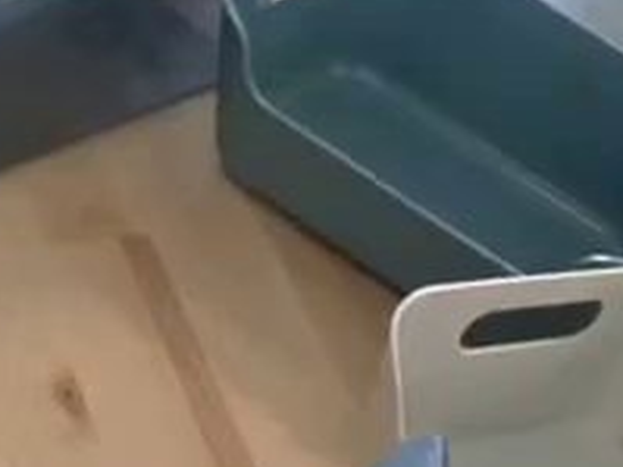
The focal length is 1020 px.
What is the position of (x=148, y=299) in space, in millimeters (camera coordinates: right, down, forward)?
(-56, 24, 377)

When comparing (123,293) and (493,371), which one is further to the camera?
(123,293)

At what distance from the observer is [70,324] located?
36.0 cm

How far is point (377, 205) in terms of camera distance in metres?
0.386

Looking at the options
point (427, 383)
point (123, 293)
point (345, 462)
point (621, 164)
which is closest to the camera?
point (427, 383)

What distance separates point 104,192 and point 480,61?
0.185m

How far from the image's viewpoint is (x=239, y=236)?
41.3 centimetres

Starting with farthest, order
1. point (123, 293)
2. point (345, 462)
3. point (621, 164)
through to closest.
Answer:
point (621, 164) > point (123, 293) > point (345, 462)

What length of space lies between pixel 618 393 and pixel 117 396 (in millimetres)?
176

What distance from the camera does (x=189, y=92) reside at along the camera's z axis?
0.456 meters

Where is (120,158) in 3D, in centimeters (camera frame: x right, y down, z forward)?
(-7.3, -2.9, 42.8)

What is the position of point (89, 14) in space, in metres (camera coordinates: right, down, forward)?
(-0.074, -0.074, 0.375)

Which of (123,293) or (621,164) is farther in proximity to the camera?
(621,164)

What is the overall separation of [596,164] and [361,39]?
127 mm

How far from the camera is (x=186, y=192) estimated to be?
0.425 metres

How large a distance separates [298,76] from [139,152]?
0.092m

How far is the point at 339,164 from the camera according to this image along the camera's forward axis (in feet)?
1.264

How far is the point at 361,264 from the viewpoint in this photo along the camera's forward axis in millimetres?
415

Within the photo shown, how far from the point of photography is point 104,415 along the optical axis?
0.336 meters

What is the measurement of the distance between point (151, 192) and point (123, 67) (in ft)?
0.159

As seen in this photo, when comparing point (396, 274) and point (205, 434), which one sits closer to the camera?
point (205, 434)

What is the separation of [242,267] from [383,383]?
0.407 feet

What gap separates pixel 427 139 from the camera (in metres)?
0.494
